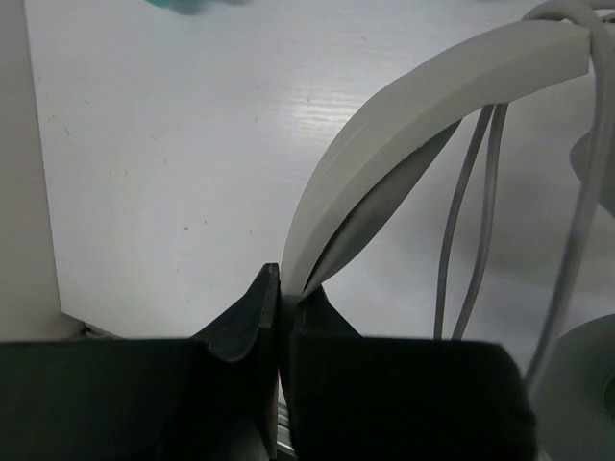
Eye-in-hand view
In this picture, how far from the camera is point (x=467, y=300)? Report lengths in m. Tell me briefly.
0.281 metres or so.
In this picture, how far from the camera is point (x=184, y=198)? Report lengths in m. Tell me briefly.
0.367 metres or so.
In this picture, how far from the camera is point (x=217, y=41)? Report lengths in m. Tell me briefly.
0.314 metres or so.
